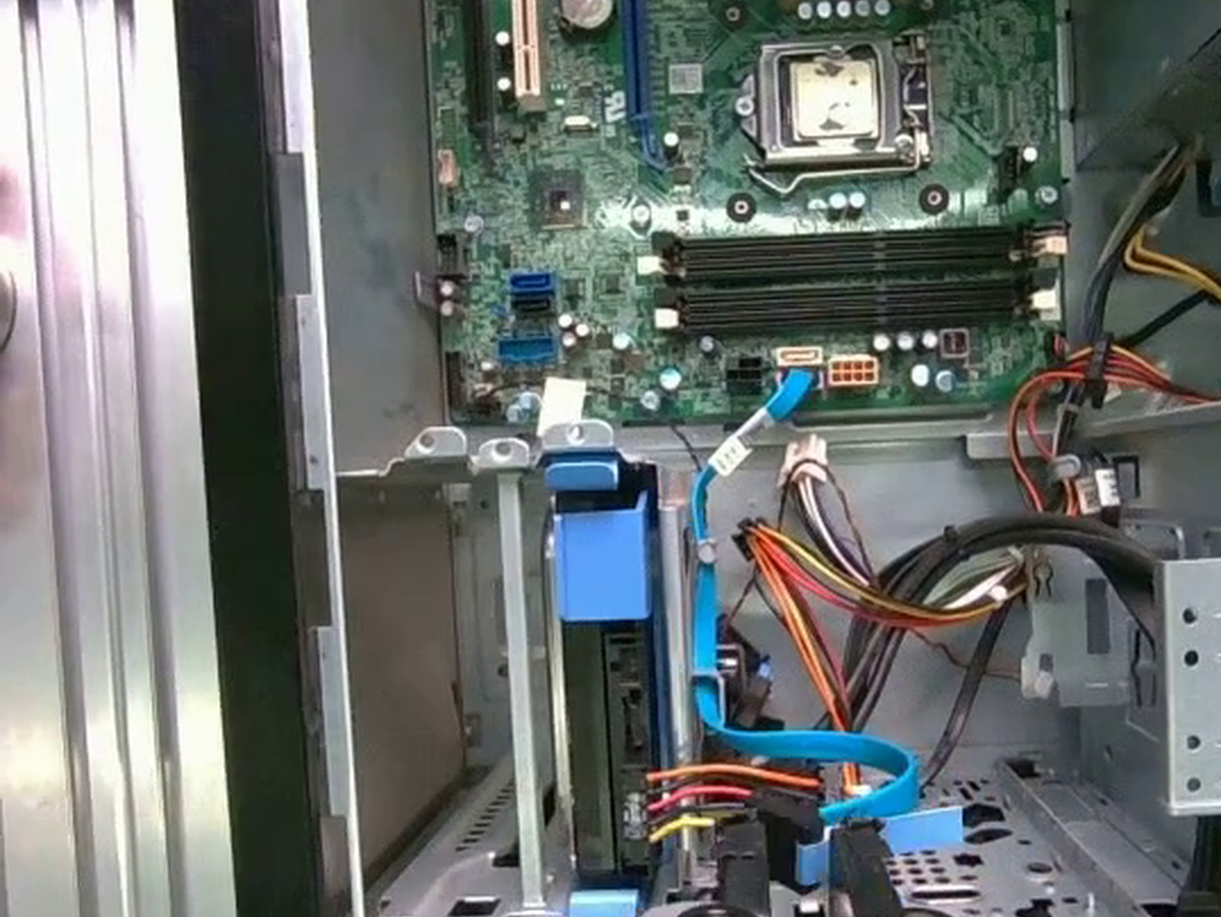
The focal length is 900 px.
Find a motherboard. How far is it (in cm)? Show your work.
Location: (718, 178)
Edges: (436, 194), (1060, 194)
Apparent size = 1060 − 436 = 624 px
Physical size ≈ 24.7 cm
Depth = focal length × physical size / apparent size = 900 × 24.7 / 624 = 35.6 cm
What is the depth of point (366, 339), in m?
0.294
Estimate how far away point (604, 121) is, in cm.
35.5
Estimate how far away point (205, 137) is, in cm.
19.9
